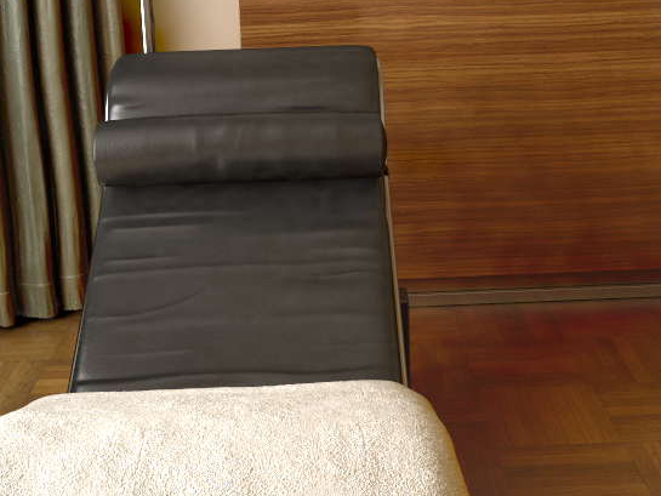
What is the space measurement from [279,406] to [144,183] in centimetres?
80

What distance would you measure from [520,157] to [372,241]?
937 millimetres

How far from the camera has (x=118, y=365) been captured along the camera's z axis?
74.2 inches

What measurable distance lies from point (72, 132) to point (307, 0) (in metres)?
0.74

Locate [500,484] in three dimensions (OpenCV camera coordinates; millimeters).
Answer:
(327, 449, 2144)

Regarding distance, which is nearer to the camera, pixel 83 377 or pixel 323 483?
pixel 323 483

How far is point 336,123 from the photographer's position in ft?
6.76

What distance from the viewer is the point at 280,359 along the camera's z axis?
1.89 meters

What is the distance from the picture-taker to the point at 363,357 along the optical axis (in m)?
1.88

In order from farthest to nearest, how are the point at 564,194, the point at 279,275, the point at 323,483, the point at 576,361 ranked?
the point at 564,194
the point at 576,361
the point at 279,275
the point at 323,483

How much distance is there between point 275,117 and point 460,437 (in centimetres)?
79

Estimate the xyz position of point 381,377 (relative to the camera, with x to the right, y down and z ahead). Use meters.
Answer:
(0.09, 0.22, 1.85)

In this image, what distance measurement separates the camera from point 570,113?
2.81 metres

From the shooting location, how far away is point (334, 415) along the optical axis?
4.44ft

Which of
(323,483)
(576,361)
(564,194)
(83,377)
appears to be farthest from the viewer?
(564,194)

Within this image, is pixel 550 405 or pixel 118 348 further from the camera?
pixel 550 405

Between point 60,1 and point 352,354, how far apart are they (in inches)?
57.1

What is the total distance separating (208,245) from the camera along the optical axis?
2055 millimetres

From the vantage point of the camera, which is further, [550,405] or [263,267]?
[550,405]

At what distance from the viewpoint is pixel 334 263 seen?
2016 millimetres

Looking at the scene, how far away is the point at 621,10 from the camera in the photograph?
2726 millimetres

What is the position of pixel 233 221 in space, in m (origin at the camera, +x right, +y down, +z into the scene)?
(-0.19, -0.05, 2.09)

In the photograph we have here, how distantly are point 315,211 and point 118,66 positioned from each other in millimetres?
544
